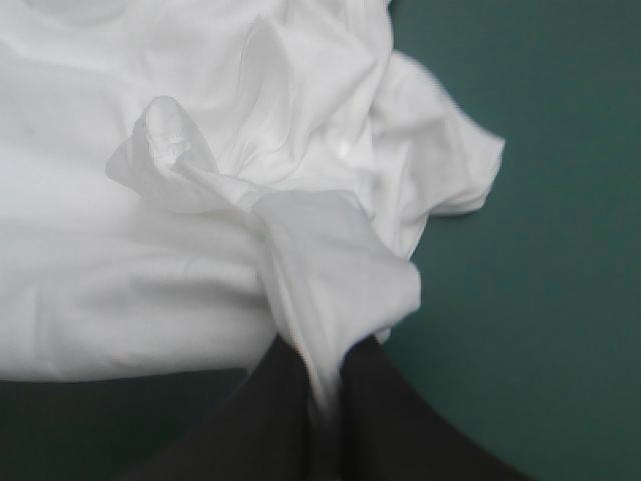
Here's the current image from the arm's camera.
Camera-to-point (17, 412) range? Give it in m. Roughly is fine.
0.26 metres
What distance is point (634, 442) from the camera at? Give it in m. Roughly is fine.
0.24 metres
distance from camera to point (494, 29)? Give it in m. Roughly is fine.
0.27 metres
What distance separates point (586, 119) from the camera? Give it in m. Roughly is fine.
0.26 metres
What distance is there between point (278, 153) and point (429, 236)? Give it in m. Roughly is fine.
0.09 metres
